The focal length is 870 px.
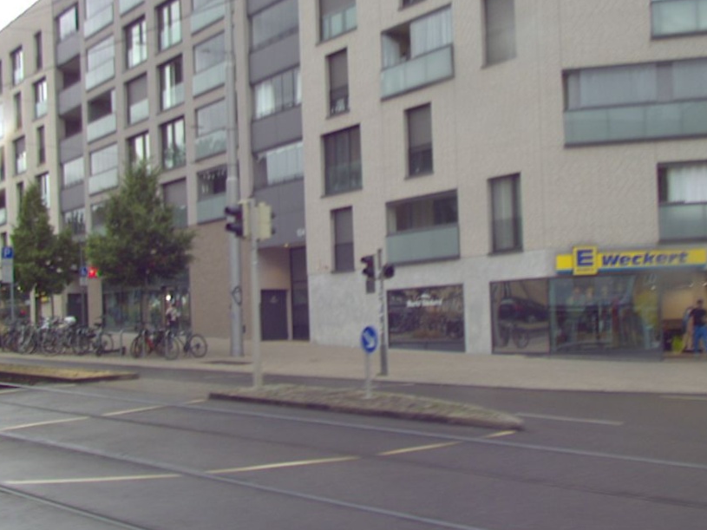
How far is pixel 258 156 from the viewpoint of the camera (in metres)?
36.8

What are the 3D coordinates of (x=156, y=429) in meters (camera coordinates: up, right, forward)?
(-2.22, -2.73, 11.77)

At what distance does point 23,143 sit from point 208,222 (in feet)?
74.8

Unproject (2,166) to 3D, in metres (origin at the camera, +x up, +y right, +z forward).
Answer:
(6.56, -24.32, 59.06)

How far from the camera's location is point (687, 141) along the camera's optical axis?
994 inches

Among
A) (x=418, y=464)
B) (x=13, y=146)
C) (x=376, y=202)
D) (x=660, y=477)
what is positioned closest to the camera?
(x=660, y=477)

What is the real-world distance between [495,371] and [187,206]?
21.3m

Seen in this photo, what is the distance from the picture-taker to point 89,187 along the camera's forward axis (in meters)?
48.4

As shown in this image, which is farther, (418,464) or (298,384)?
(298,384)

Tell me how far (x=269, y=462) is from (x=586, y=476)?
322cm

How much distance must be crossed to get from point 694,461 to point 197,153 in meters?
33.8

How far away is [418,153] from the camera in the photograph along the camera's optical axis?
29831mm

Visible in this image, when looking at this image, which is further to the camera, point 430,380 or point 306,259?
point 306,259

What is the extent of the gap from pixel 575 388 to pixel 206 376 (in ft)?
32.0

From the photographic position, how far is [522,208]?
26710 millimetres

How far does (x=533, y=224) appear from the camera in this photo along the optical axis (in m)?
26.1

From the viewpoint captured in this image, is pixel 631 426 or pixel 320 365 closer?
pixel 631 426

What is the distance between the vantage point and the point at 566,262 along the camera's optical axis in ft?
83.8

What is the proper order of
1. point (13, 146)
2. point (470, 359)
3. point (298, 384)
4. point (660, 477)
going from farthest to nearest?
point (13, 146) > point (470, 359) > point (298, 384) > point (660, 477)

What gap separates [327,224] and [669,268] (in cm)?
1287

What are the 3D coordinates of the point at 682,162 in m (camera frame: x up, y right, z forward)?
(2.79, 9.29, 25.27)

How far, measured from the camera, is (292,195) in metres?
34.9

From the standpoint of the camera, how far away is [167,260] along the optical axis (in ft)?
94.9
